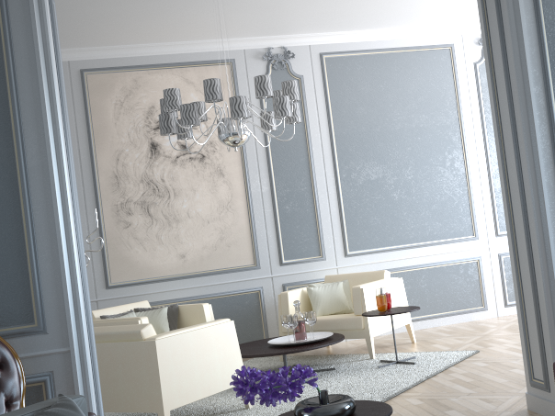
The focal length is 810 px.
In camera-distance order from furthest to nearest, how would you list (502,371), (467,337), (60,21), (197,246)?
(197,246), (467,337), (60,21), (502,371)

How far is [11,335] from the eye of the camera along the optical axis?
326 centimetres

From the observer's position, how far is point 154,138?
7017mm

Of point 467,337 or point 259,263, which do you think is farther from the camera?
point 259,263

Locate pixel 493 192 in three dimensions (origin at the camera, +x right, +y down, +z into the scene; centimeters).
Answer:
(202, -15, 750)

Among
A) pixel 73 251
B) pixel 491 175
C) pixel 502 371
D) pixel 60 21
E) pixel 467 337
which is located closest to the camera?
pixel 73 251

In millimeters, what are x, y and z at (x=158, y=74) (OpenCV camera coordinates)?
(-1007, -1135, 7054)

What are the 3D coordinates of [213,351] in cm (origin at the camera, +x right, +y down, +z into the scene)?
(-36, 82, 468)

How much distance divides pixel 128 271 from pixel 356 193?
209 centimetres

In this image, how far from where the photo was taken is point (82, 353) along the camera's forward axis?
10.9ft

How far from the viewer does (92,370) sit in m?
3.38

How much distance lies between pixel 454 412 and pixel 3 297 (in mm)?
2235

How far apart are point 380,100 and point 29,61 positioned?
14.7 ft

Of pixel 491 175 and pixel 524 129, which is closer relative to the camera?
pixel 524 129

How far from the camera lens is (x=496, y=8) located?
3777 millimetres

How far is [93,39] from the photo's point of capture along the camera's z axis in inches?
262

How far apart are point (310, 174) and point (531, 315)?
143 inches

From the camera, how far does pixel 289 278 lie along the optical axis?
714 cm

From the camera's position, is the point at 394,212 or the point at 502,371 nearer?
the point at 502,371

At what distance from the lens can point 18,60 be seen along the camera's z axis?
3.32 m

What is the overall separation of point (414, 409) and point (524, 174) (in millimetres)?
1417

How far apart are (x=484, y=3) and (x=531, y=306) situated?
1.49 m

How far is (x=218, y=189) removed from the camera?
7082 millimetres
